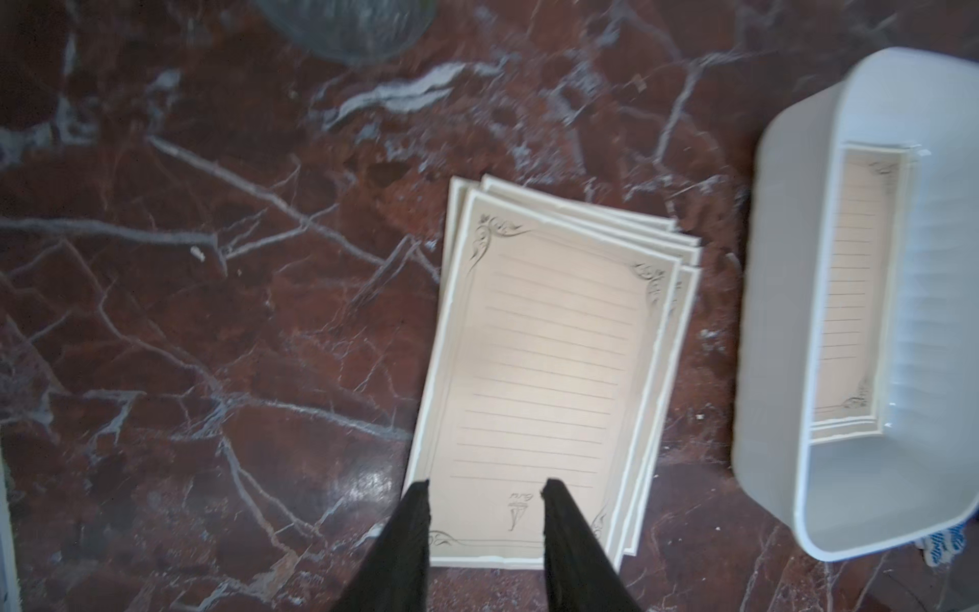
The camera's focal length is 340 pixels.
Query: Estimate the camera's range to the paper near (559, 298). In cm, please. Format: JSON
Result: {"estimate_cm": 26}
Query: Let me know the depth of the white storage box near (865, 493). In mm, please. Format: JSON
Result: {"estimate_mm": 324}
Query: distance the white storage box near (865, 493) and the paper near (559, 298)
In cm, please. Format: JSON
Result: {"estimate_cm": 35}
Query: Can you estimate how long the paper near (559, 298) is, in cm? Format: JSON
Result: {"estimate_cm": 26}
